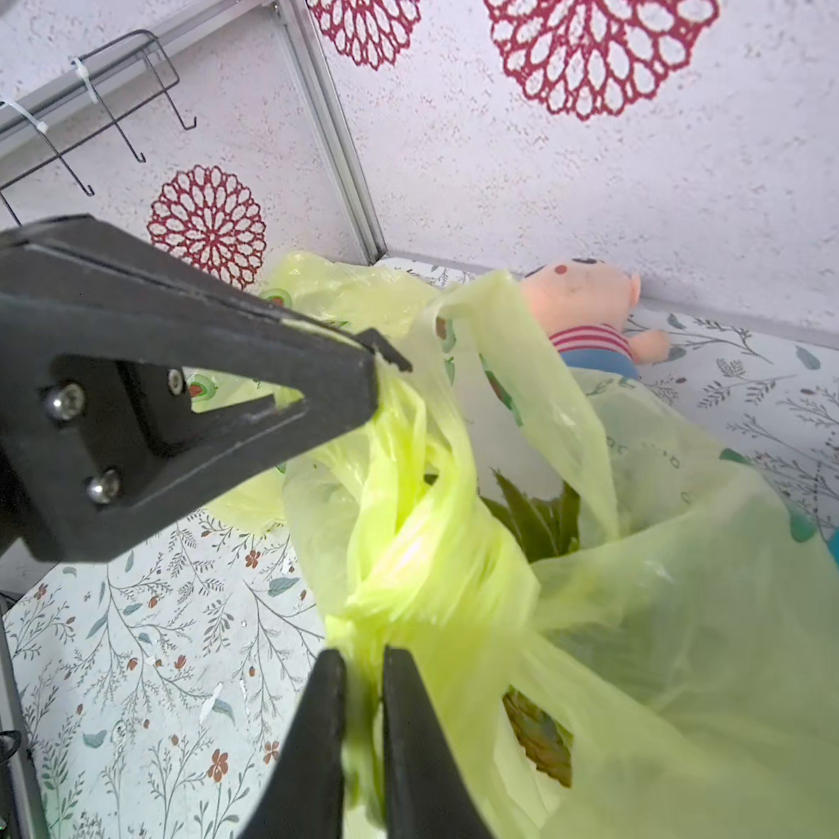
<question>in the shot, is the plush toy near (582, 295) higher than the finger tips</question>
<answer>Yes.</answer>
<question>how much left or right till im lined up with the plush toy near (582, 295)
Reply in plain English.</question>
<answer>I'd say 19.5 cm to the right.</answer>
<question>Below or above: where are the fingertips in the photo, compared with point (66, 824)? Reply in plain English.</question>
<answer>The fingertips appear above point (66, 824) in the photo.</answer>
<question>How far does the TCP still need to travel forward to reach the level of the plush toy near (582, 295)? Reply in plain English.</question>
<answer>36.6 cm.</answer>
